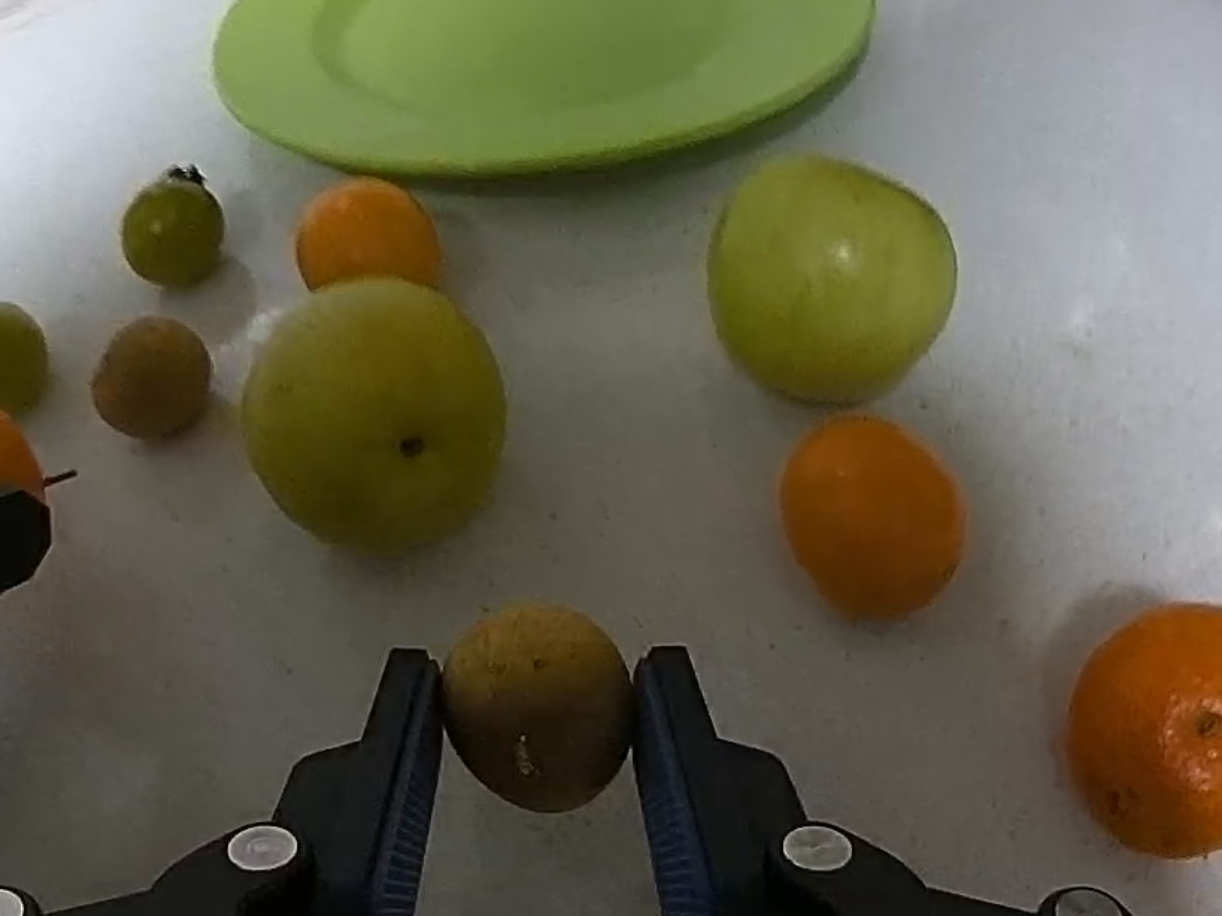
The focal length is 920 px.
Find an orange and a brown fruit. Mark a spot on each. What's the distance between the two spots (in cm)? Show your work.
Orange: pixel (1189, 703), depth ~ 10.5 cm
Brown fruit: pixel (534, 682), depth ~ 10.5 cm
Offset across the image ~ 9.7 cm
Depth offset = 10.5 - 10.5 = 0.0 cm
Straight-line distance = sqrt(offset across the image**2 + depth offset**2) = sqrt(9.7**2 + 0.0**2) = 9.7 cm
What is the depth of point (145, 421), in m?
0.191
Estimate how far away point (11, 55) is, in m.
0.360
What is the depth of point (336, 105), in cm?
25.3
